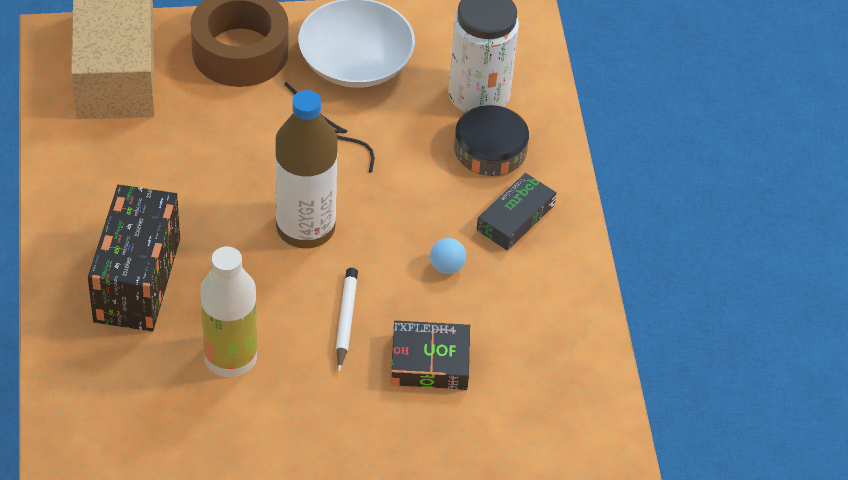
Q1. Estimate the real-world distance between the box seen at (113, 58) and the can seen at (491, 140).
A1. 44 cm

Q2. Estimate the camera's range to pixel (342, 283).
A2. 233 cm

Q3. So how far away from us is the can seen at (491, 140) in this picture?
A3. 243 cm

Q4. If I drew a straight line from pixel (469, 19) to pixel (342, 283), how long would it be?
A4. 33 cm

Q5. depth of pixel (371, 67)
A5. 253 cm

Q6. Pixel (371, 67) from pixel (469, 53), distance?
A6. 16 cm

